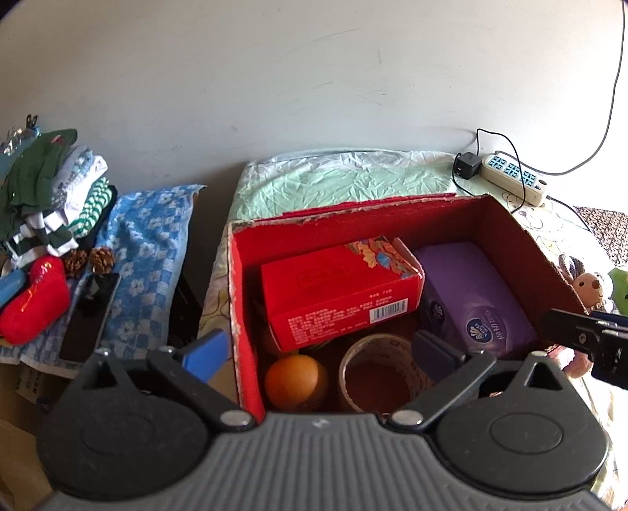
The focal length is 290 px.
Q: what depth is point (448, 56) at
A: 448 millimetres or so.
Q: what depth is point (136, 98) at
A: 454 millimetres or so.
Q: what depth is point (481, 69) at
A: 460 millimetres or so.
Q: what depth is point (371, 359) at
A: 282 millimetres or so.
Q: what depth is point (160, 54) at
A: 397 millimetres or so.
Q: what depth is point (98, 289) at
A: 361 millimetres or so.
